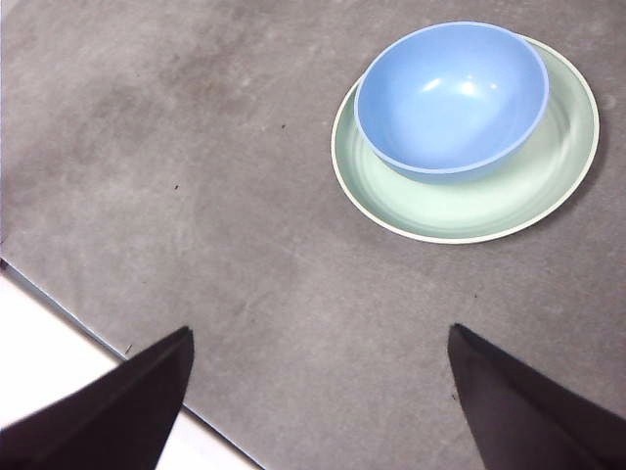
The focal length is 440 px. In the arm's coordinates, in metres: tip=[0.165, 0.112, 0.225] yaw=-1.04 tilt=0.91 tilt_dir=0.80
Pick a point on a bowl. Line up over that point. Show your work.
Bowl: pixel (452, 96)
Where the gripper would land: (419, 416)
Error right in the image ≈ 0.057 m
Error up in the image ≈ 0.262 m
Image right, in the arm's axes = (cos(yaw), sin(yaw)) = (cos(-1.04), sin(-1.04)) = (0.506, -0.862)
Image up, in the arm's axes = (-sin(yaw), cos(yaw)) = (0.862, 0.506)
Move = error right × image right + error up × image up = 0.057 × (0.506, -0.862) + 0.262 × (0.862, 0.506) = (0.255, 0.083) m
Goal = tip + move = (0.165, 0.112) + (0.255, 0.083) = (0.420, 0.195) m
Distance to move = √(0.255² + 0.083²) = 0.268 m
Lined up already (within 0.02 m)? 0.268 ≥ 0.02, so no
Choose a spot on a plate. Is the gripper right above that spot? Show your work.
Plate: pixel (488, 196)
Where the gripper would land: (419, 416)
Error right in the image ≈ 0.069 m
Error up in the image ≈ 0.158 m
Image right, in the arm's axes = (cos(yaw), sin(yaw)) = (cos(-1.04), sin(-1.04)) = (0.506, -0.862)
Image up, in the arm's axes = (-sin(yaw), cos(yaw)) = (0.862, 0.506)
Move = error right × image right + error up × image up = 0.069 × (0.506, -0.862) + 0.158 × (0.862, 0.506) = (0.171, 0.020) m
Goal = tip + move = (0.165, 0.112) + (0.171, 0.020) = (0.336, 0.132) m
Distance to move = √(0.171² + 0.020²) = 0.172 m
Lined up (within 0.02 m)? 0.172 ≥ 0.02, so no
